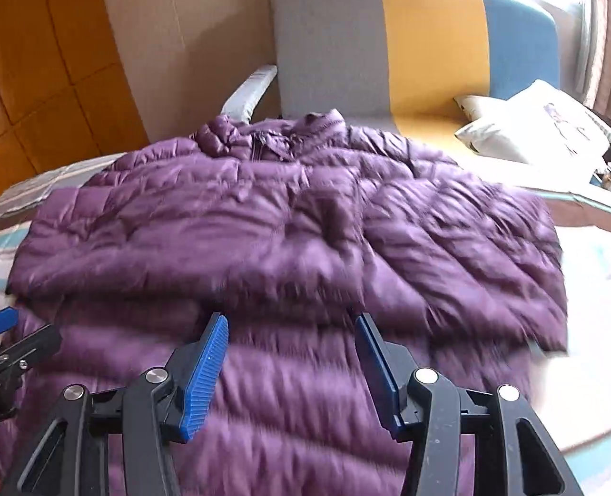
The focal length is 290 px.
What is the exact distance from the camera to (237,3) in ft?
3.067

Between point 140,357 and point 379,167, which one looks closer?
point 140,357

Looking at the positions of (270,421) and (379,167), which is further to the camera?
(379,167)

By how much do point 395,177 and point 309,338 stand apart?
173mm

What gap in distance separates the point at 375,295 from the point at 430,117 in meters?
0.921

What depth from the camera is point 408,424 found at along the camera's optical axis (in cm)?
6.4

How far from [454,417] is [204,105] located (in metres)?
1.607

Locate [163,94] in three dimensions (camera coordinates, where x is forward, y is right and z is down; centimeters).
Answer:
(131.3, -77.0, -84.2)

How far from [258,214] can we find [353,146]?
0.145 m

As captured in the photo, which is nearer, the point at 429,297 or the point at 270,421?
the point at 270,421

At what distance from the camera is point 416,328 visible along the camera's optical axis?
0.154 m

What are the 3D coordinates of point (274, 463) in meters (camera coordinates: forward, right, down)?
(0.112, -0.013, 0.103)

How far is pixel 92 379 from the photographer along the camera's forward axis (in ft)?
0.438

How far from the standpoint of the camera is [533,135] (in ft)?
1.574

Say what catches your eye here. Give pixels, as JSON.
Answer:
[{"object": "white pillow", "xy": [544, 130]}]

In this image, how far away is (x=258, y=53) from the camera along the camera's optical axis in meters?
1.116

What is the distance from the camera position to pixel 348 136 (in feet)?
0.994

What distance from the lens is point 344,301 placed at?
0.533 feet
